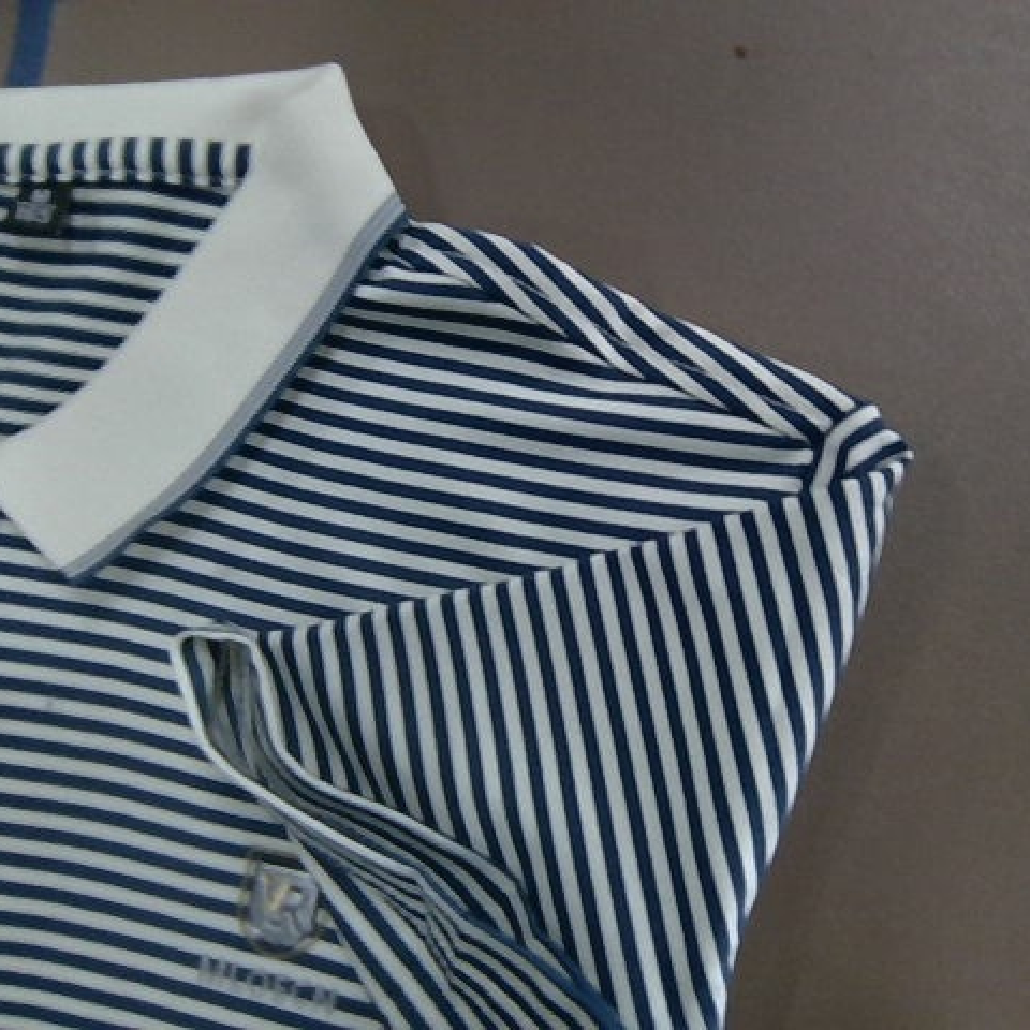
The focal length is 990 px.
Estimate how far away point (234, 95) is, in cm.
24.1
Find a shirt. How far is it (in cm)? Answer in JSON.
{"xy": [415, 580], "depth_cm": 22.3}
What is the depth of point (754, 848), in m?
0.198
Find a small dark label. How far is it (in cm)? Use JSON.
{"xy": [37, 213], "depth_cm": 23.8}
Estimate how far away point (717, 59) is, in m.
0.235
